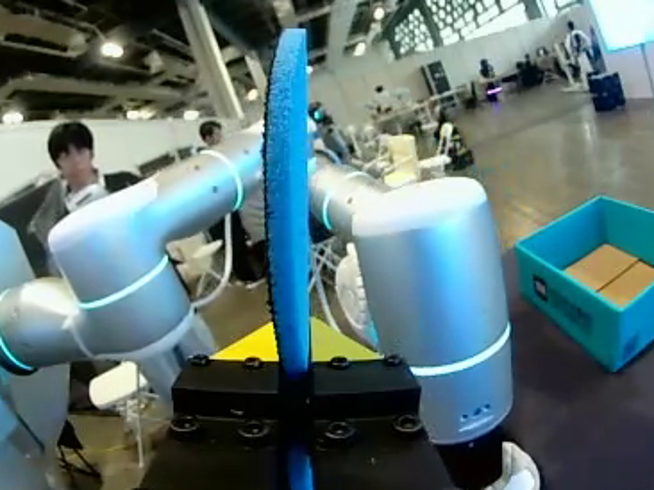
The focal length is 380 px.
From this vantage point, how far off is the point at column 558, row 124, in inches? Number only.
183.1
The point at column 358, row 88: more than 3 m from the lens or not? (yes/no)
Yes
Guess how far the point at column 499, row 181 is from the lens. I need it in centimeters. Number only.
380.5
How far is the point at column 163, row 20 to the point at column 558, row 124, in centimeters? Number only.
669.3
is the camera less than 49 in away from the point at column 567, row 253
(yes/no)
Yes
